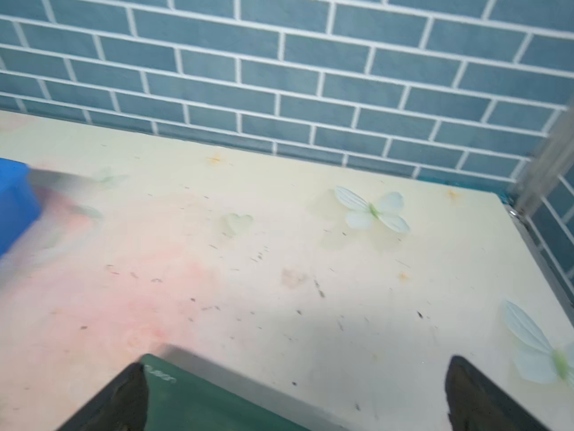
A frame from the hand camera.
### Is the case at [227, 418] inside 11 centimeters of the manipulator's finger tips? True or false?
False

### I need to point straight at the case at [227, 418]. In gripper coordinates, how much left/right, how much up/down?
Left: 4.8 centimeters, down: 14.5 centimeters

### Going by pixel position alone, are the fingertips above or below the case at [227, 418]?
Above

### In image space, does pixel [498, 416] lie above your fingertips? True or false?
False

